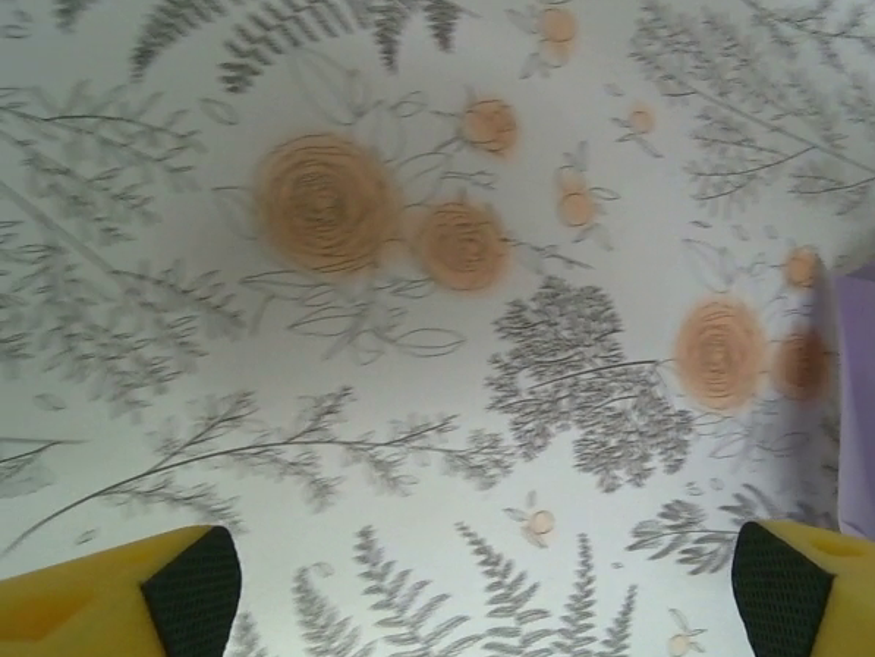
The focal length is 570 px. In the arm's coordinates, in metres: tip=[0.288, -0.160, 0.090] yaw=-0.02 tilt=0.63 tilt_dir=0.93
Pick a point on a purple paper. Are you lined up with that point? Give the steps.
Purple paper: at (871, 487)
Spot straight below the gripper: (380, 474)
Error right in the picture ≈ 0.176 m
Error up in the picture ≈ -0.016 m
Picture right, in the arm's axes = (cos(yaw), sin(yaw)) = (cos(-0.02), sin(-0.02)) = (1.000, -0.020)
Picture up, in the arm's axes = (-sin(yaw), cos(yaw)) = (0.020, 1.000)
Move = error right × picture right + error up × picture up = 0.176 × (1.000, -0.020) + (-0.016) × (0.020, 1.000) = (0.176, -0.020) m
New position = tip + move = (0.288, -0.160) + (0.176, -0.020) = (0.464, -0.180) m
Length of the move = √(0.176² + (-0.020)²) = 0.177 m
Lined up (within 0.02 m)? 0.177 ≥ 0.02, so no
